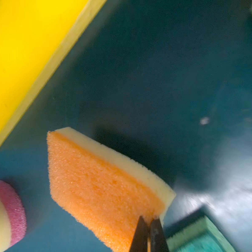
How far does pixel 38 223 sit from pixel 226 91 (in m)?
0.293

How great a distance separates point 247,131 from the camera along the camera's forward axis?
93 mm

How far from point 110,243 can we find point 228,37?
16.9 centimetres

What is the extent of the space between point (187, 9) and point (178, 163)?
0.381 ft

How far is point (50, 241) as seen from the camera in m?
0.215

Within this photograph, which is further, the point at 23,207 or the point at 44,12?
the point at 23,207

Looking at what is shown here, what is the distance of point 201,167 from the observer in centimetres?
11.0

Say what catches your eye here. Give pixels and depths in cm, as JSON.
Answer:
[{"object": "orange-topped sponge", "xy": [101, 191], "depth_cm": 10.6}]

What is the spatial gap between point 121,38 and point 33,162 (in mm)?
193

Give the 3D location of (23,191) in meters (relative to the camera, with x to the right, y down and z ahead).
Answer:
(-0.155, 0.094, 0.235)

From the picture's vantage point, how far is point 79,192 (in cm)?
12.0

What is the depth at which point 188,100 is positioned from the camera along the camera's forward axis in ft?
0.372

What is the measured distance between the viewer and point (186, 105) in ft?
0.375

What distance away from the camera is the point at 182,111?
0.381 ft

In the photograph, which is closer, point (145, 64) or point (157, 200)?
point (157, 200)

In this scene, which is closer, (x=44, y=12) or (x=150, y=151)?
(x=150, y=151)

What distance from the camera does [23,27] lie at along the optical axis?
18.7 cm

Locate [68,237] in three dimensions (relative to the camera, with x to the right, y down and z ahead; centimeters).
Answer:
(-7.7, 14.3, 19.5)
